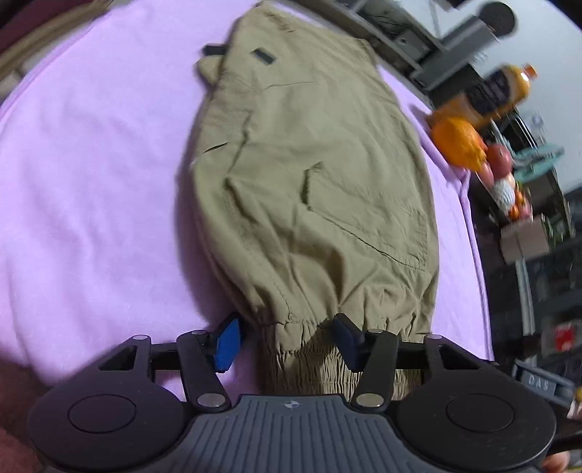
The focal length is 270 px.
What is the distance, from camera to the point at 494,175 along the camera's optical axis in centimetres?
47.6

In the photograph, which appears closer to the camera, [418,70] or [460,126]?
[460,126]

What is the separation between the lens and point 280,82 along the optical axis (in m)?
0.230

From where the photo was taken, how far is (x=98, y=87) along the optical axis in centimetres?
14.4

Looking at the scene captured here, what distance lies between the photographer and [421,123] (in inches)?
17.35

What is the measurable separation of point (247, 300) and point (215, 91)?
174mm

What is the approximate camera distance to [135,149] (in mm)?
151

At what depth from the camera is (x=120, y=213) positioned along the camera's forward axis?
5.34 inches

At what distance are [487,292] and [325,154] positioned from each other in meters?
0.406

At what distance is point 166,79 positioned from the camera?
0.181 meters

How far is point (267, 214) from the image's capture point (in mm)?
173

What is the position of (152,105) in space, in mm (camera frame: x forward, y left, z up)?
(167, 109, 117)

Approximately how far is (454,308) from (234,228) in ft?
0.962

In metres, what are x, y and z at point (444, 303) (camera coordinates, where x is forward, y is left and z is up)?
(0.283, -0.185, -0.060)

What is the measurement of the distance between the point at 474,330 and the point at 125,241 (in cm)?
42.4

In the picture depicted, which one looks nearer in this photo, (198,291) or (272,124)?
(198,291)

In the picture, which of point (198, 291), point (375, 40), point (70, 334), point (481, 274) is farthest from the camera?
point (375, 40)
